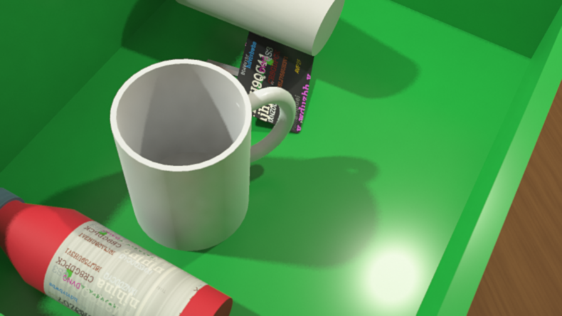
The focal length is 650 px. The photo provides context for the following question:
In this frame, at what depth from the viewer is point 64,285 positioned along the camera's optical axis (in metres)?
0.348

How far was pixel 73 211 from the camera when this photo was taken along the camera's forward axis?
375 mm

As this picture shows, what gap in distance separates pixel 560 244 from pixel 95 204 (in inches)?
12.06

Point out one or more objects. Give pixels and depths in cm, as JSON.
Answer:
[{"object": "mug", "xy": [189, 133], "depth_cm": 42.4}]

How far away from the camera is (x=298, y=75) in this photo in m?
0.479

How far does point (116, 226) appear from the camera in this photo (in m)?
0.413

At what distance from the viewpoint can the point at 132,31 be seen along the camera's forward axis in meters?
0.500

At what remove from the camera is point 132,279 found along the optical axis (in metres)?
0.343

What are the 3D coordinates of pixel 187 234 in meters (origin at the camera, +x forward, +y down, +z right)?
(0.387, 0.045, -0.056)

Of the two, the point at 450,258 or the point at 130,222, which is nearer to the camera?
the point at 450,258

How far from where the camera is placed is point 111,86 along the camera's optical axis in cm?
47.4

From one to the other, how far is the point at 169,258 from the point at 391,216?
146 millimetres

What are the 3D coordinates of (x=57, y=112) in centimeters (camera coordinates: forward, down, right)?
(45.8, -3.2, -15.8)

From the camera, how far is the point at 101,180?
43.1 cm

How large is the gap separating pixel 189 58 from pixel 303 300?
0.682 ft

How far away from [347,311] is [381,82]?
0.184 metres

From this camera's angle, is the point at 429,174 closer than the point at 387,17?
Yes

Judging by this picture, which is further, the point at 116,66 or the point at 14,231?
the point at 116,66
